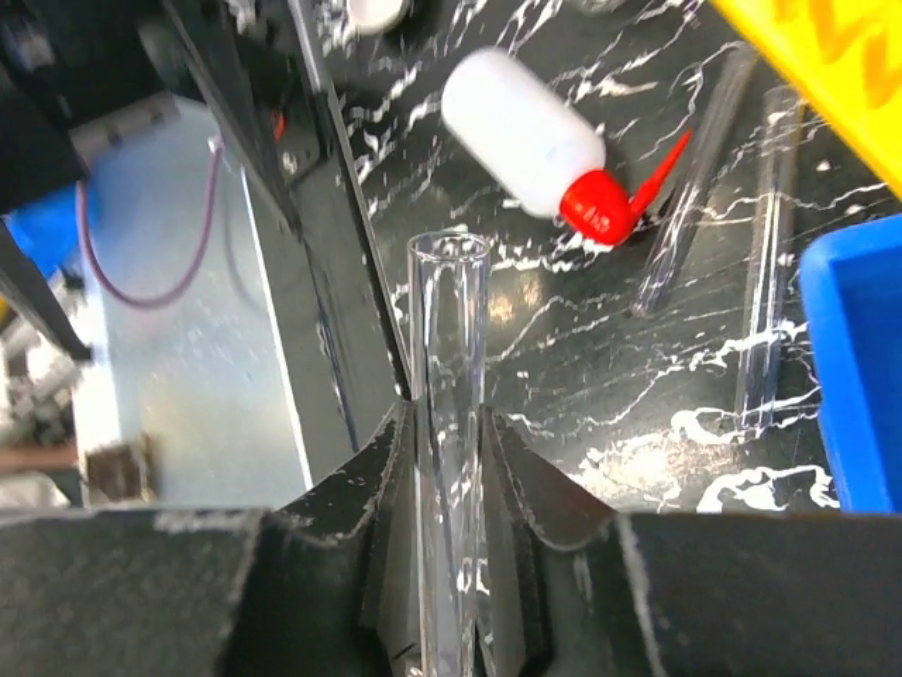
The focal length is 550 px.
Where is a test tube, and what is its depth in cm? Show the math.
Location: (771, 226)
Opposite edges: (754, 429), (787, 86)
Size in pixels = √((787 - 754)² + (429 - 86)²) = 345 px
Real size ≈ 18.0 cm
Distance = focal length × real size / size in pixels = 550 × 18.0 / 345 = 28.7 cm
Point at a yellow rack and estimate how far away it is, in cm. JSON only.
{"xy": [835, 48], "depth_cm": 26.5}
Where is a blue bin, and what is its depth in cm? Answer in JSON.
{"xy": [850, 274], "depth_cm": 21.5}
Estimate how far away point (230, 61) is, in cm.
20.4
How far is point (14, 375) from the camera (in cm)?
88.5
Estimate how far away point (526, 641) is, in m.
0.064
